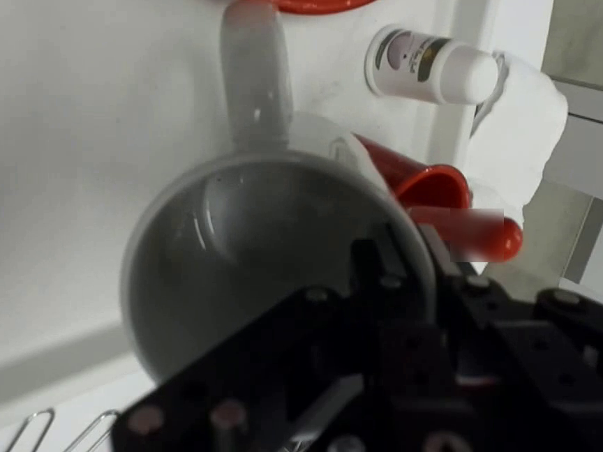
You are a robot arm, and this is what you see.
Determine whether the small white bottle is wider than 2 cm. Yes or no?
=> Yes
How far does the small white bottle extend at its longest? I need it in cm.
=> Approx. 7.8 cm
